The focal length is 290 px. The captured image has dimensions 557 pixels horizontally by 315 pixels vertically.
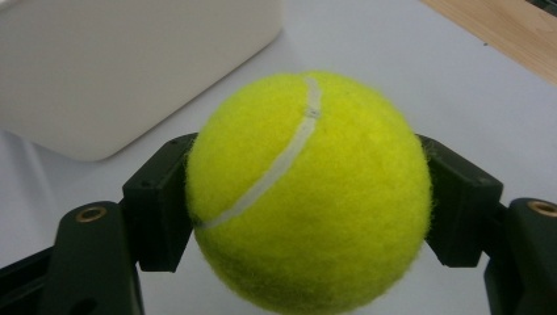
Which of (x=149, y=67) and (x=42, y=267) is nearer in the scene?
(x=42, y=267)

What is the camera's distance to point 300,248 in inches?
2.48

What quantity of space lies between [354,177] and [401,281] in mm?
176

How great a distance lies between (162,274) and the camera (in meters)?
0.22

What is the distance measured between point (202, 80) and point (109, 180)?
0.403 feet

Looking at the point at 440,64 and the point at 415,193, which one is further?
the point at 440,64

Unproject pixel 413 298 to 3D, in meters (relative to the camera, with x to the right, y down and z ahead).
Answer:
(0.094, 0.098, 0.197)

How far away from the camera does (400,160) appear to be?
6.8 centimetres

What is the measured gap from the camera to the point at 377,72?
0.27 m

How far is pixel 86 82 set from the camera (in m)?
0.18

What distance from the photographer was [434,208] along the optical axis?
0.278 ft

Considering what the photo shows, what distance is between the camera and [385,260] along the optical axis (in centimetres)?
6.5

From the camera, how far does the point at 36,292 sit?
6.0 cm

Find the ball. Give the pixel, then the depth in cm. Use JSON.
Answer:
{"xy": [309, 197], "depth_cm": 6.2}

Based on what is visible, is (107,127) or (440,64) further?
(440,64)

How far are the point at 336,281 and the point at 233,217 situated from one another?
2.8 cm

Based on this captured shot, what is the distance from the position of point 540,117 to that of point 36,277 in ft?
1.08

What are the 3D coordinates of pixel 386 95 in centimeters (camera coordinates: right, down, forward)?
(10.0, -5.7, 26.1)
